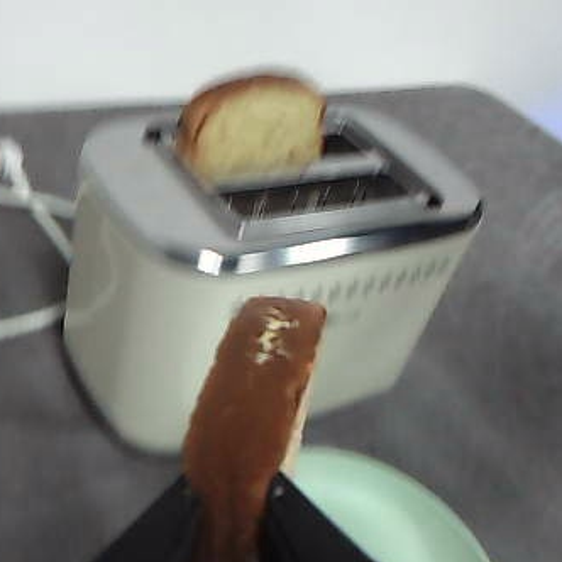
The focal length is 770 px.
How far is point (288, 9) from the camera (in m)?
0.92
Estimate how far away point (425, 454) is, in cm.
57.4
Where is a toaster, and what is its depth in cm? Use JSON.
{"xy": [363, 232], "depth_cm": 43.9}
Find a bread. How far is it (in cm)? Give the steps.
Pixel: (258, 124)
Edges: (243, 78), (258, 174)
Apparent size = √((258 - 243)² + (174 - 78)²) = 97 px
True size ≈ 6.0 cm
Depth = focal length × true size / apparent size = 770 × 6.0 / 97 = 47.6 cm
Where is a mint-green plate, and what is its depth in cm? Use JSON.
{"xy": [400, 525], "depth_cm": 50.0}
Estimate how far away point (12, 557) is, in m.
0.44
